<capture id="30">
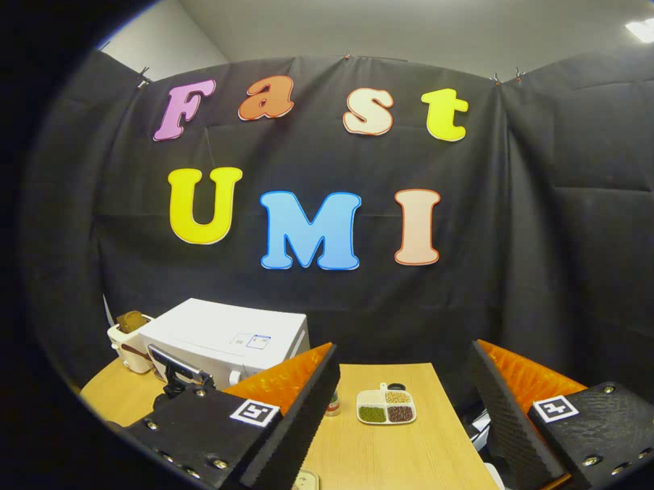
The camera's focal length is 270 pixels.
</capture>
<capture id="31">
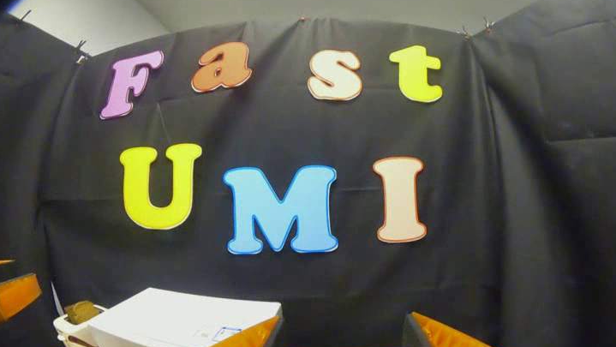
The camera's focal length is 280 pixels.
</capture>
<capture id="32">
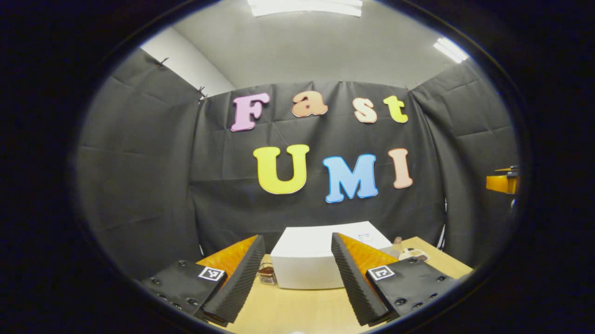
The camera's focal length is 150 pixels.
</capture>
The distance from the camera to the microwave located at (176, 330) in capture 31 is 17 inches.
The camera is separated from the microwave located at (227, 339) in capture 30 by 22 inches.
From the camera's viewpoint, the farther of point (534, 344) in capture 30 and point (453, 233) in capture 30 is point (453, 233) in capture 30.
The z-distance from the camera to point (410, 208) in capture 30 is 34 inches.
